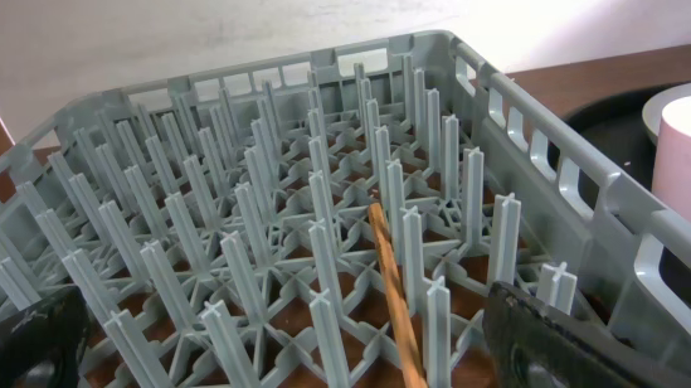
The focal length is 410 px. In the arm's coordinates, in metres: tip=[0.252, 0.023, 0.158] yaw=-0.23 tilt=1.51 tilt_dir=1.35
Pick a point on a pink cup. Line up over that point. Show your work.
Pink cup: pixel (672, 160)
Where the gripper would land: below the image
Gap right in the image ≈ 0.233 m
Gap up in the image ≈ 0.159 m
Image right, in the arm's axes = (cos(yaw), sin(yaw)) = (cos(-0.23), sin(-0.23)) = (0.974, -0.228)
Image up, in the arm's axes = (-sin(yaw), cos(yaw)) = (0.228, 0.974)
Move = gap right * image right + gap up * image up = 0.233 * (0.974, -0.228) + 0.159 * (0.228, 0.974) = (0.263, 0.102) m
Goal = tip + move = (0.252, 0.023) + (0.263, 0.102) = (0.515, 0.125) m
Length of the move = sqrt(0.263^2 + 0.102^2) = 0.282 m
Lined up already (within 0.02 m)? 0.282 >= 0.02, so no
